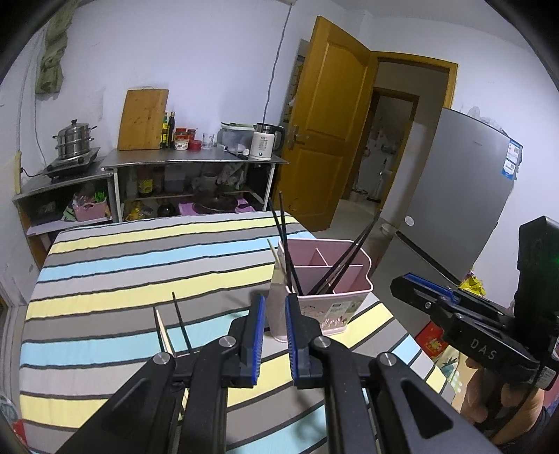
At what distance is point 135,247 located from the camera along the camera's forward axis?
42.6 cm

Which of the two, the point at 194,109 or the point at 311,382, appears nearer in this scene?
the point at 311,382

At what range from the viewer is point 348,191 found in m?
3.301

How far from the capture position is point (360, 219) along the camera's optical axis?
282.8 centimetres

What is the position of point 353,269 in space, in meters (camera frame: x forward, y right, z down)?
(0.342, 0.129, 0.042)

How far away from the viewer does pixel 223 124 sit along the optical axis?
127.7cm

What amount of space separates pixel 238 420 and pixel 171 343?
0.496 ft

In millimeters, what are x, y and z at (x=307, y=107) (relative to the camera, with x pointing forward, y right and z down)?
(1322, 222, -990)

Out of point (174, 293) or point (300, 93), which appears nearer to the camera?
point (174, 293)

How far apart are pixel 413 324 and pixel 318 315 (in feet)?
3.671

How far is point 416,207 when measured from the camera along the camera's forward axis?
952mm

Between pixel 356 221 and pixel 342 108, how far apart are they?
5.182 ft

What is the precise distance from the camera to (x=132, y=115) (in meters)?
0.997

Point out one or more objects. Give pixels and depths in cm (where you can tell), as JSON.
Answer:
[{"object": "black chopstick", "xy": [181, 322], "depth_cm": 31.1}, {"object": "grey fridge", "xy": [461, 195]}, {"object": "wooden chopstick", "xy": [162, 328], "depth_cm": 28.9}, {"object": "open wooden door", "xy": [325, 139], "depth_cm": 157.9}, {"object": "striped tablecloth", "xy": [140, 265], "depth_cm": 38.2}, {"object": "pink divided utensil holder", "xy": [349, 290]}]

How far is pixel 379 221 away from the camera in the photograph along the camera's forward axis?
2.894 m

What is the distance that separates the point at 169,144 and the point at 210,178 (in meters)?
0.415

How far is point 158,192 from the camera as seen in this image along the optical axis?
1.340 meters

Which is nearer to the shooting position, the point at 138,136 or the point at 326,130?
the point at 138,136
